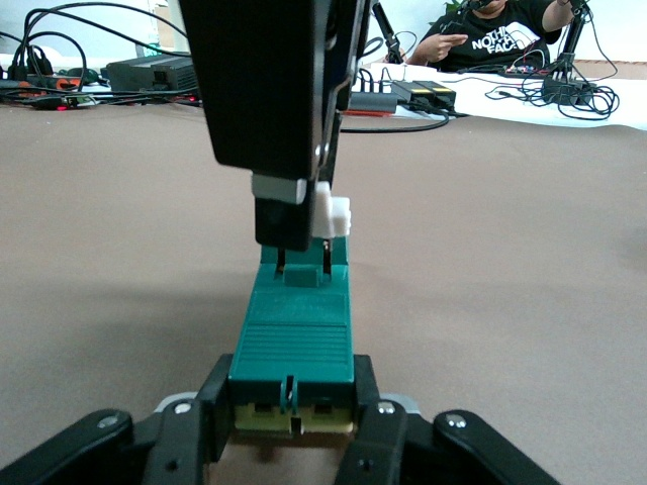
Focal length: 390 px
Query: Estimate depth: the spot at pixel (625, 320). Measure in centimeters.
Result: 20 centimeters.
Query: The spot at pixel (5, 218) is how far from the camera? Measure in centimeters.
Result: 29 centimeters.
Query: Is the separation between the spot at pixel (457, 131) and the camera under 100 centimeters?
Result: Yes.
Query: How far is the spot at pixel (340, 305) from where the picture was taken? Measure in centimeters.
Result: 16 centimeters.
Query: Depth estimate for the spot at pixel (515, 377), please. Measure in centimeters.
Result: 17 centimeters.
Query: Estimate how far from the lens the spot at pixel (301, 142) is. Measure in centimeters.
Result: 11 centimeters.
Query: From this vantage point, how far off is the spot at pixel (213, 65)? Measure in centimeters.
Result: 10 centimeters.
